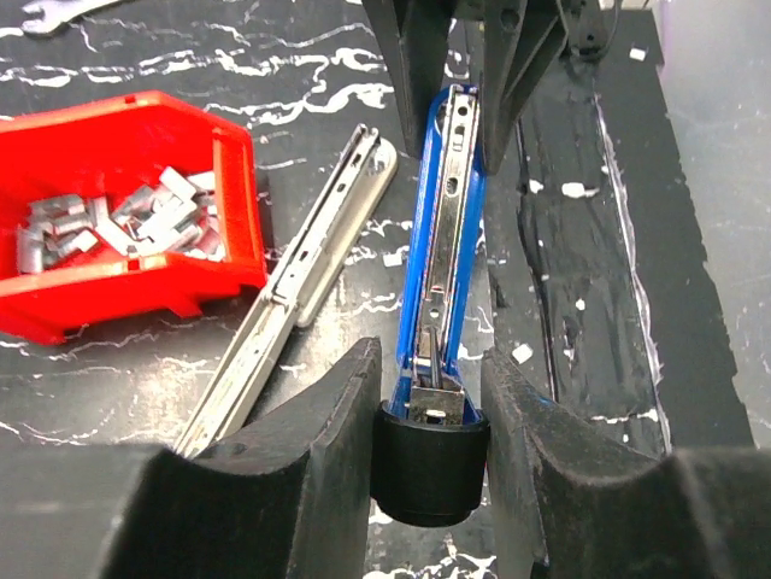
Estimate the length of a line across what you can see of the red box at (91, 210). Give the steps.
Actual size ≈ 13.0 cm
Endpoints: (73, 107), (110, 317)
Size in the image = sqrt((110 - 73)^2 + (317 - 107)^2) = 213 px
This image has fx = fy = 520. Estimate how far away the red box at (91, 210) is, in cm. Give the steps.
Distance from the camera = focal length * actual size / size in the image = 520 * 13.0 / 213 = 31.7 cm
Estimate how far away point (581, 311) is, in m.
0.35
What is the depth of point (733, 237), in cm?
37.1
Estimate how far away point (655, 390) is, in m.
0.33
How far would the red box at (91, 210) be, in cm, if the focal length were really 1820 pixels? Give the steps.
Distance from the camera = focal length * actual size / size in the image = 1820 * 13.0 / 213 = 111.1 cm
